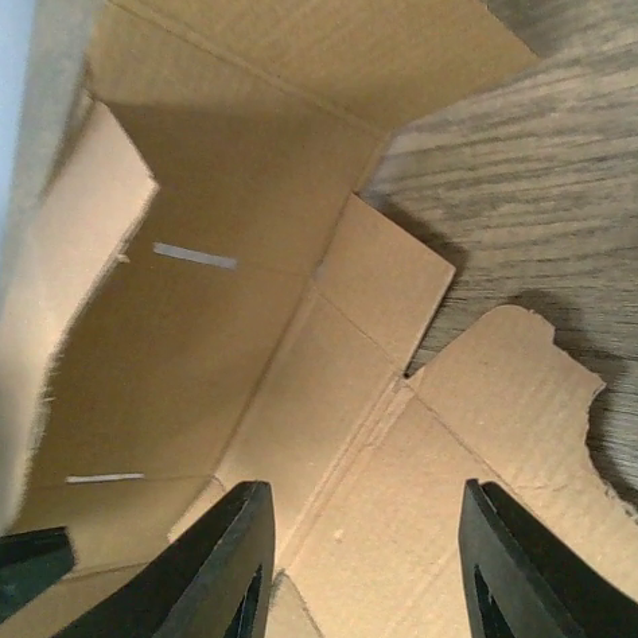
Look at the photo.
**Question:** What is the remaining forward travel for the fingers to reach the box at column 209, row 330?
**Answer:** 10.6 cm.

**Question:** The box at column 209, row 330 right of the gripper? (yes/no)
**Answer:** No.

